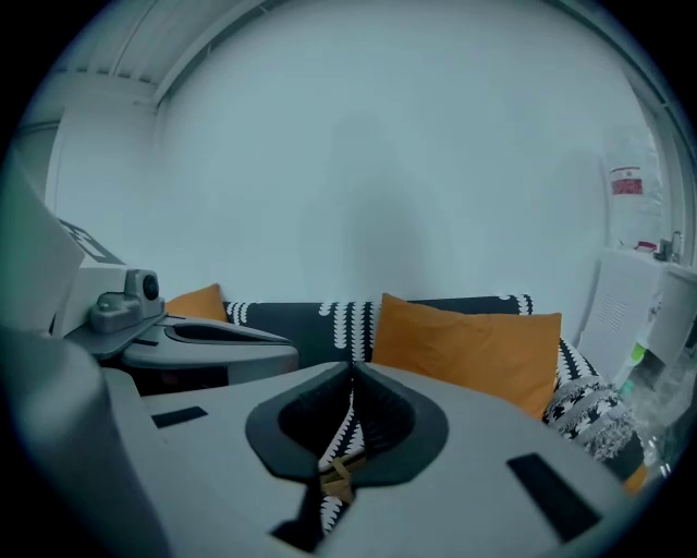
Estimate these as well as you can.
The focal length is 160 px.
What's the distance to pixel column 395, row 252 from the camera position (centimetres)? About 59.5 centimetres.
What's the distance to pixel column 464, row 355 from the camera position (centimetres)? About 35.8 centimetres.
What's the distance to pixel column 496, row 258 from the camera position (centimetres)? About 49.7 centimetres.
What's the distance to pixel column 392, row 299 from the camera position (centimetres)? About 54.6 centimetres.
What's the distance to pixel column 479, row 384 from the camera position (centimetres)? About 31.3 centimetres.
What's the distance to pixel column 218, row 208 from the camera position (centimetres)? About 74.4 centimetres.
